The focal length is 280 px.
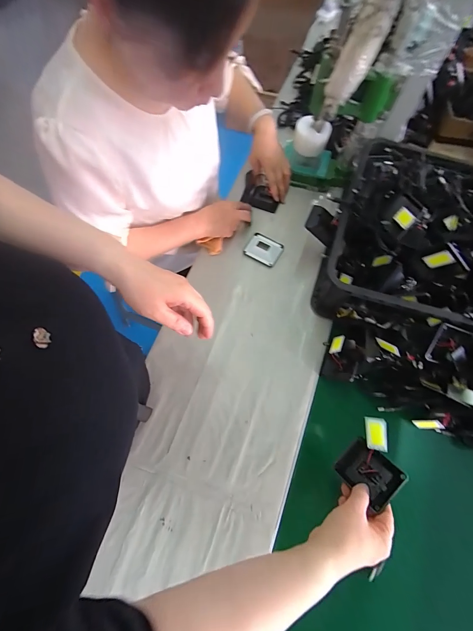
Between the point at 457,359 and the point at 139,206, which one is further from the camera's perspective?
the point at 139,206

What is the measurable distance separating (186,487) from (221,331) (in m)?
0.292

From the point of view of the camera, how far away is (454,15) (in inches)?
17.70

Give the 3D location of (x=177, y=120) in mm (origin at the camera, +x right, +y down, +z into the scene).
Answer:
(-102, -339, 494)

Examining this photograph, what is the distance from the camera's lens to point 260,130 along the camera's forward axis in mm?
641

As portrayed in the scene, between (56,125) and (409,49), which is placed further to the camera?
(409,49)

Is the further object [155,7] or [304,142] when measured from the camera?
[304,142]

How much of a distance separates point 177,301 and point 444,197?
2.022 ft

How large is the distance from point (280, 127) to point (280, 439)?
872 millimetres

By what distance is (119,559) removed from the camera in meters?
0.446

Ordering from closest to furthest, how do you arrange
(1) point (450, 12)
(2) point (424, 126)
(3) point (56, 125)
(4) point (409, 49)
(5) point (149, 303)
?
(5) point (149, 303) < (3) point (56, 125) < (1) point (450, 12) < (4) point (409, 49) < (2) point (424, 126)

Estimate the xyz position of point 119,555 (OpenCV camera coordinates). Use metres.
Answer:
(-0.185, 0.380, 0.449)

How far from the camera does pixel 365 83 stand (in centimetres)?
56.5

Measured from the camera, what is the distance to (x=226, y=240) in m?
0.684

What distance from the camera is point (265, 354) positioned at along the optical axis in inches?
22.93

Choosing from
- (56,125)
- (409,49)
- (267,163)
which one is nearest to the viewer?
(56,125)

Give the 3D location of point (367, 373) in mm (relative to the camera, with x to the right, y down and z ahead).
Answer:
(262, 115, 567)

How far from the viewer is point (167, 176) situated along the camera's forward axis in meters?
0.538

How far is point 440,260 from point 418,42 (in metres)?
0.380

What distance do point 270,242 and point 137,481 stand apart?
55.9cm

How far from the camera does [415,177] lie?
0.556 meters

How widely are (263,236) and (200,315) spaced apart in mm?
415

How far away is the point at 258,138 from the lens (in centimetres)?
65.1
